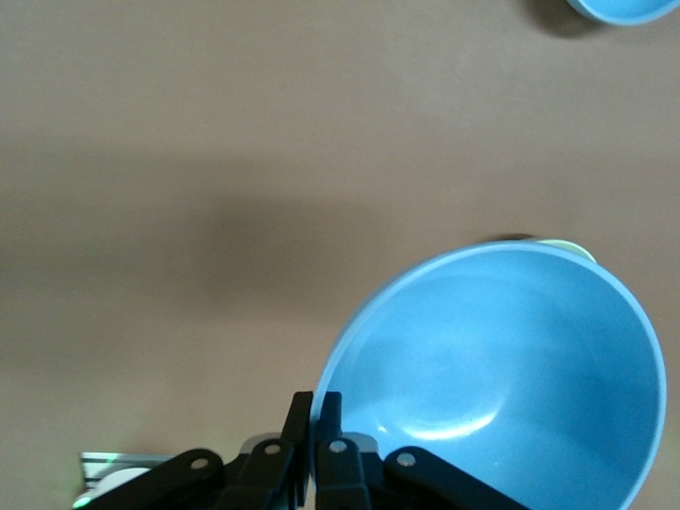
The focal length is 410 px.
1. From where this photo was taken, how far away is the held blue bowl at (499, 372) (millimetres)?
around 176 millimetres
2. How far into the scene is the spot at pixel (258, 242), counting from the camera (millimetres)?
around 470 millimetres
3. Looking at this photo, what's the depth of the spot at pixel (84, 210) (millimetres)?
around 448 millimetres
4. Estimate how far the spot at pixel (258, 242) lies from the held blue bowl at (499, 372) in the physical scene. [millimetres]
around 343 millimetres
5. Give me the depth of the spot at pixel (384, 87). [millimetres]
around 413 millimetres
6. What's the as-the-crow-flies distance from the spot at pixel (497, 232) to the spot at pixel (84, 210) (millimetres)?
around 464 millimetres
7. Camera-to-spot at pixel (497, 232) range (millimetres)?
around 477 millimetres
8. How far apart, point to point, are the spot at pixel (183, 153) and the spot at pixel (384, 87) (millimetres)?
around 218 millimetres
